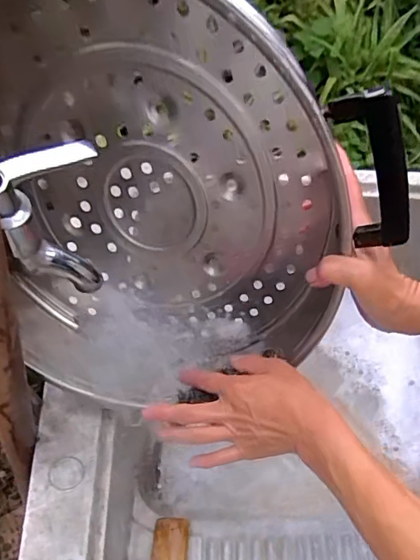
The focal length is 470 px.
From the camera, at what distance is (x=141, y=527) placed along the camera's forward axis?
1.717ft

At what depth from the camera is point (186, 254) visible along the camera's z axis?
522 millimetres

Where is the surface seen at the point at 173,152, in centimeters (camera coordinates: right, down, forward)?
(-2.7, -9.6, 47.6)

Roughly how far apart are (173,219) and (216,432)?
213 mm

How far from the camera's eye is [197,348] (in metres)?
0.56

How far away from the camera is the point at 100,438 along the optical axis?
1.676ft

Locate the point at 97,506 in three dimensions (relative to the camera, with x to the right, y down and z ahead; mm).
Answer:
(-122, 242, 466)

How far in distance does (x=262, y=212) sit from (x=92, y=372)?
26.0 centimetres

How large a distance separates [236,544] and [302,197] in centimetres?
38.6

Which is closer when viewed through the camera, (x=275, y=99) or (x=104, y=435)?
(x=275, y=99)

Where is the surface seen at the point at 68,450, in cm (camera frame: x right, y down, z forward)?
(-15.3, 18.9, 49.8)

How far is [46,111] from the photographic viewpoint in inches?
18.97

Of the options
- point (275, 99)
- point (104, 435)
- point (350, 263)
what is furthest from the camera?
point (104, 435)

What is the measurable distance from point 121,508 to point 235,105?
0.44 metres

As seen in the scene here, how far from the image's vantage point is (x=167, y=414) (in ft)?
1.42

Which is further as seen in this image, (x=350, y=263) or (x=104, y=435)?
(x=104, y=435)

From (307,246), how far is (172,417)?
0.22 metres

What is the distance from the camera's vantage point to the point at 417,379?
2.289ft

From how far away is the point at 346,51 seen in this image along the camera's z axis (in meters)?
1.61

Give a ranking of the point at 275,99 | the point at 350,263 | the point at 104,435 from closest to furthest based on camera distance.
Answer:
the point at 350,263, the point at 275,99, the point at 104,435

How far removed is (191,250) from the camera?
1.702 feet

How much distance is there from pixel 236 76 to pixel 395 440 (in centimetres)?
50.9
